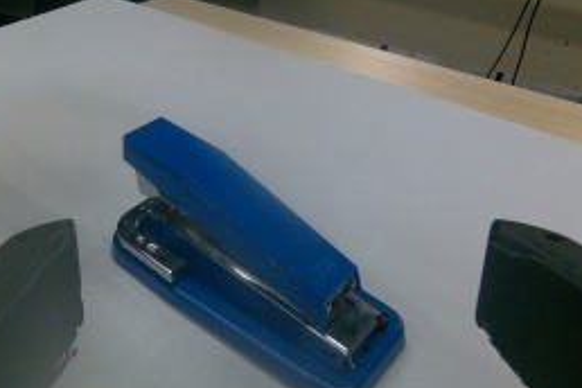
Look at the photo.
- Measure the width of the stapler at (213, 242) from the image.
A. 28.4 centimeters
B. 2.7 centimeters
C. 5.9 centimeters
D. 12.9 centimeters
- C
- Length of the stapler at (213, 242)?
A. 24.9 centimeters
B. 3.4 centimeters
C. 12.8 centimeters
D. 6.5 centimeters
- C
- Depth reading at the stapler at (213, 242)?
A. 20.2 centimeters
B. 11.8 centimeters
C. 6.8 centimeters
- A
